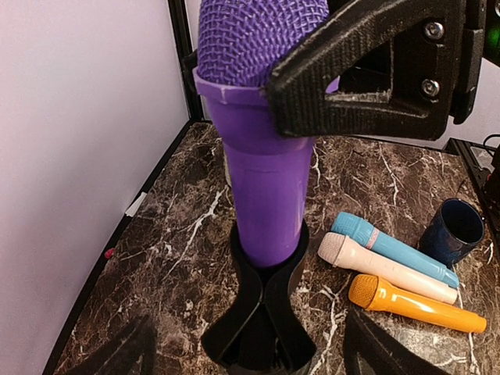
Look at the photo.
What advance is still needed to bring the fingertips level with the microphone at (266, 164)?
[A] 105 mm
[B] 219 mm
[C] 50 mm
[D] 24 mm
[D] 24 mm
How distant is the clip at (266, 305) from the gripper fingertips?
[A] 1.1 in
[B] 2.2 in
[A] 1.1 in
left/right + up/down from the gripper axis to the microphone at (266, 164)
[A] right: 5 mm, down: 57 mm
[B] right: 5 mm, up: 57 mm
[B] right: 5 mm, up: 57 mm
